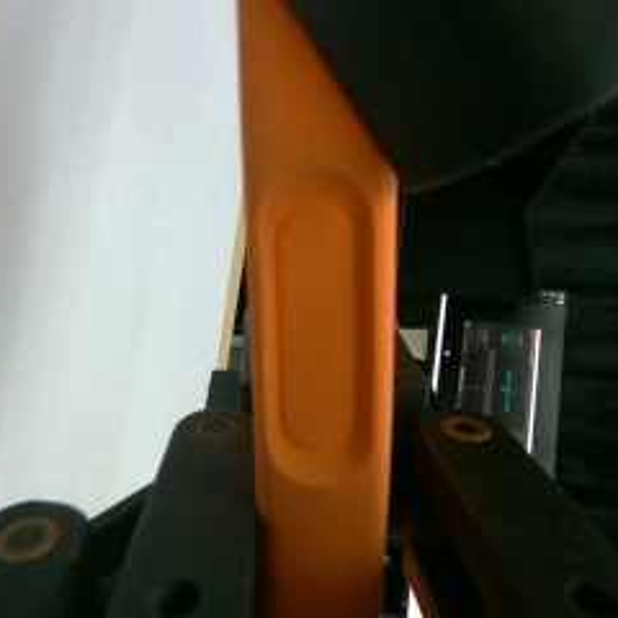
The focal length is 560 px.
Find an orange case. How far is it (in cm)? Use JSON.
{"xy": [320, 176], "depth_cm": 4.6}
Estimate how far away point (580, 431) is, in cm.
186.8
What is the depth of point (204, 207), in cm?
35.8
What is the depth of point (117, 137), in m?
0.248
